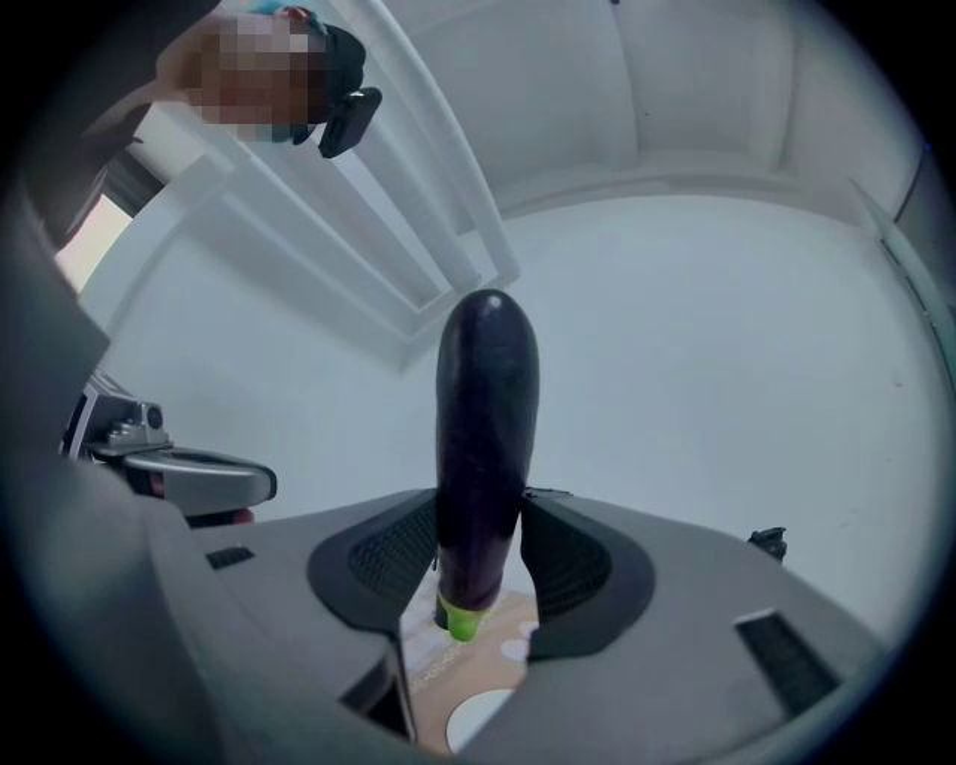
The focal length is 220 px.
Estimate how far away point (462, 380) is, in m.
0.090
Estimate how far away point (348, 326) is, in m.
0.812
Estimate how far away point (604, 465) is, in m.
0.552
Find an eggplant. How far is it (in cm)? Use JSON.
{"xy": [486, 381], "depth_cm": 8.9}
